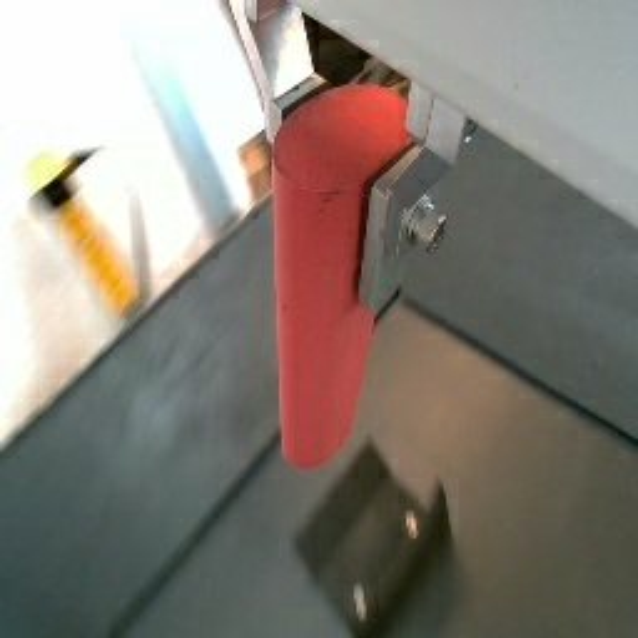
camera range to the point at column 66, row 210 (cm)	49.7
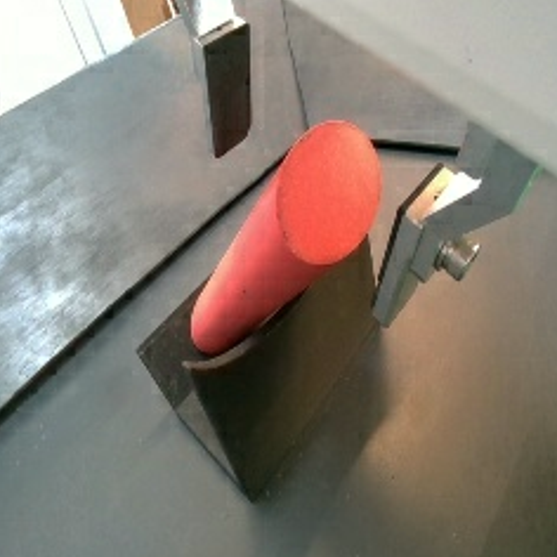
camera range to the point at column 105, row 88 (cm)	41.8
